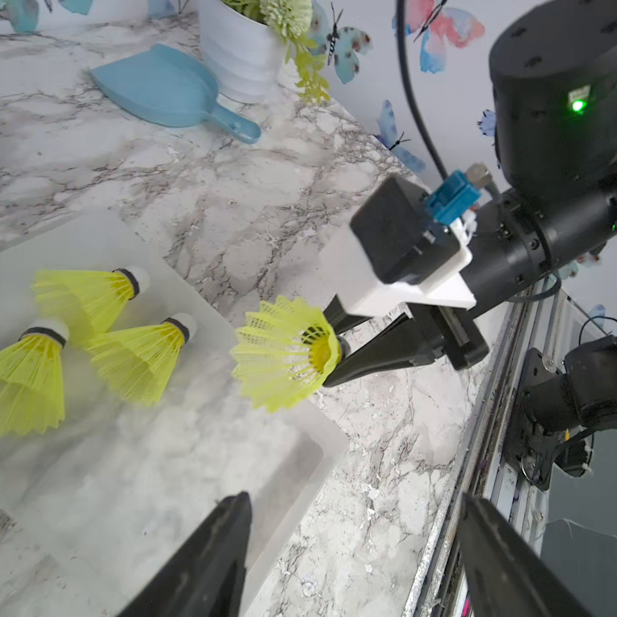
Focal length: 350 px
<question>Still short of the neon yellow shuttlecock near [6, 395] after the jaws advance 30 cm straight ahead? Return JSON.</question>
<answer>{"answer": false}</answer>
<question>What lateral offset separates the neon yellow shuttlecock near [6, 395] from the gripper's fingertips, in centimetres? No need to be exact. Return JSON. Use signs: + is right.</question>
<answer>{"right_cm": -24}</answer>
